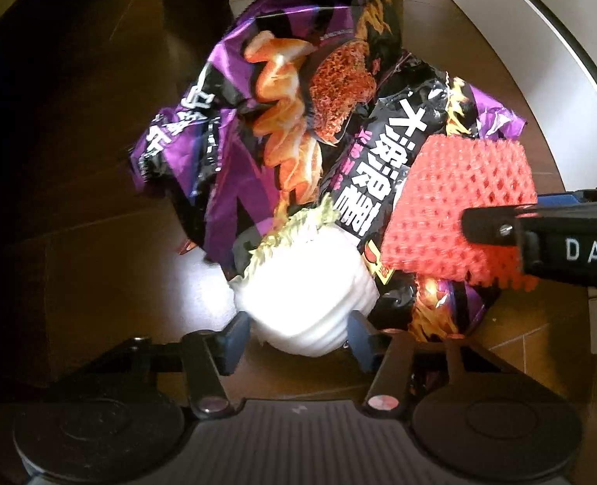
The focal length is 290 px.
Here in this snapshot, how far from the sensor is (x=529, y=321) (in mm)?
173

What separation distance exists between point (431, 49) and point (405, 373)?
300mm

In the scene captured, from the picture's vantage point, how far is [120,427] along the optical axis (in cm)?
4.2

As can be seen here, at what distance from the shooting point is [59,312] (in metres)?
0.185

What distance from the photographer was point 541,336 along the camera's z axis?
0.170 metres

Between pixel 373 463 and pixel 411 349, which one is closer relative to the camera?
pixel 373 463

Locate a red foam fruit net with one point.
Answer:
[457,215]

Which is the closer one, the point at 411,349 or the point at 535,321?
the point at 411,349

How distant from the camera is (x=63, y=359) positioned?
0.175m

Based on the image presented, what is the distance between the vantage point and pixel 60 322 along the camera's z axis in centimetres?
18.3

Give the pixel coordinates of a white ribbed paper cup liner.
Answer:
(305,296)

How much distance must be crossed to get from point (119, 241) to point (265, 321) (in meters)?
0.146

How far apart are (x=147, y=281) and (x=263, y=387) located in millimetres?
113

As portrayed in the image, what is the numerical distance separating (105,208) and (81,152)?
7.8 cm

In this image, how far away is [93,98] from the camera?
8.98 inches

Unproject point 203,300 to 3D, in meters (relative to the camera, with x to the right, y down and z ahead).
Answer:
(-0.066, 0.040, 0.192)

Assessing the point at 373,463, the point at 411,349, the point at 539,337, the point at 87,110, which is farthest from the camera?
the point at 87,110

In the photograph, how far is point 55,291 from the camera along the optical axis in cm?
18.8

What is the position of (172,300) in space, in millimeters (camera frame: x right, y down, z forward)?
(-90, 41, 192)
